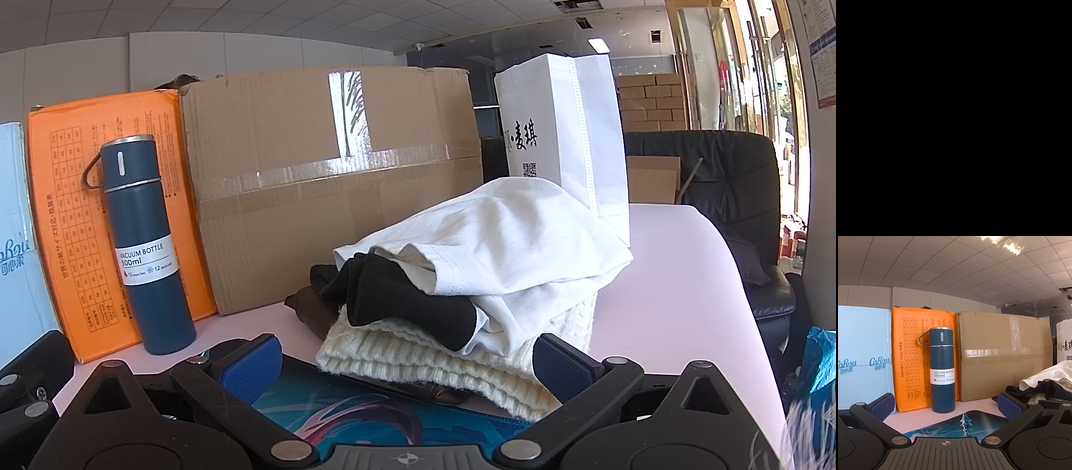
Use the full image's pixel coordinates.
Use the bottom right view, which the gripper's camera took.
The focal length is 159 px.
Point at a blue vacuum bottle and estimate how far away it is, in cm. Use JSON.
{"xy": [942, 370], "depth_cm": 40.5}
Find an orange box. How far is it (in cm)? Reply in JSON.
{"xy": [912, 353], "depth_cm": 43.3}
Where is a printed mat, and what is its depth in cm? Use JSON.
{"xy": [967, 424], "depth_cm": 33.3}
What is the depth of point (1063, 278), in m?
2.93
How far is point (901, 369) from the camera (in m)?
0.42
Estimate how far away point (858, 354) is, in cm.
33.1
